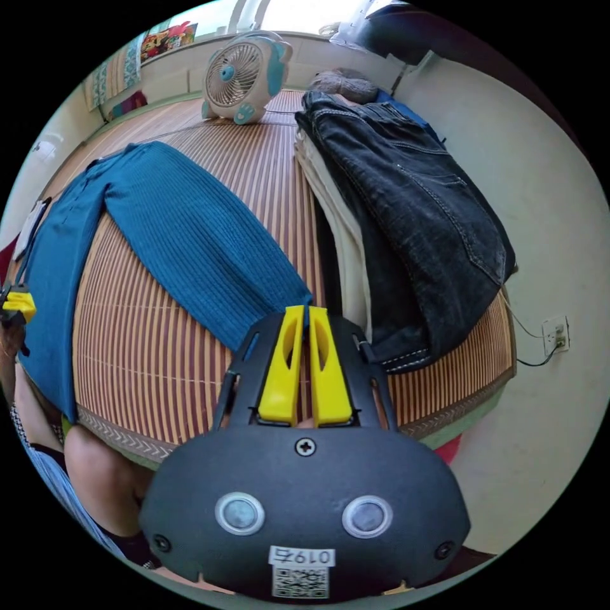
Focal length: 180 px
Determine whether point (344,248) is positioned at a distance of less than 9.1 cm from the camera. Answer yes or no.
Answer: No.
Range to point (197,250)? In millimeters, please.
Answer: 209 mm.
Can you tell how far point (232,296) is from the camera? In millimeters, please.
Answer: 207 mm.
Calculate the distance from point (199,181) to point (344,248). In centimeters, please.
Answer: 28.9 cm.
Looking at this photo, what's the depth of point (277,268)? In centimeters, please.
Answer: 22.8 cm.
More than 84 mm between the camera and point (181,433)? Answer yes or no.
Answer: Yes.
